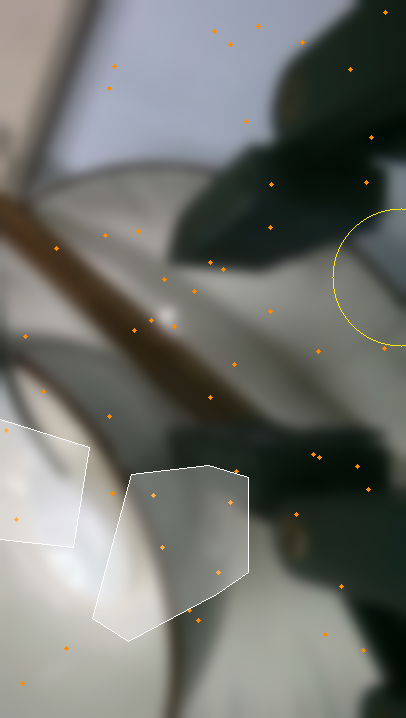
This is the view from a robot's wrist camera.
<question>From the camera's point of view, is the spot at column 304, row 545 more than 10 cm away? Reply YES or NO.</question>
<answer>NO.</answer>
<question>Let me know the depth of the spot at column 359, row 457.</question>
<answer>7.4 cm.</answer>
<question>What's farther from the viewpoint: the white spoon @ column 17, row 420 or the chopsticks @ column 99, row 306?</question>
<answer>The chopsticks.</answer>
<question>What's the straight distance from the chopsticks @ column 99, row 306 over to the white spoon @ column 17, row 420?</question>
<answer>4.2 cm.</answer>
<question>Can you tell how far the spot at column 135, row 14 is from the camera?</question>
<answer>16.0 cm.</answer>
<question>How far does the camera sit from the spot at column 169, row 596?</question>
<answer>8.9 cm.</answer>
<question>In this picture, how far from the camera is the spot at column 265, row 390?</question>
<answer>14.7 cm.</answer>
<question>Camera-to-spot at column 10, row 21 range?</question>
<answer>18.0 cm.</answer>
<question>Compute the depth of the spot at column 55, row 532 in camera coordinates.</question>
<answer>15.6 cm.</answer>
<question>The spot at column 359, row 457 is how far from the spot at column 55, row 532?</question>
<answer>11.7 cm.</answer>
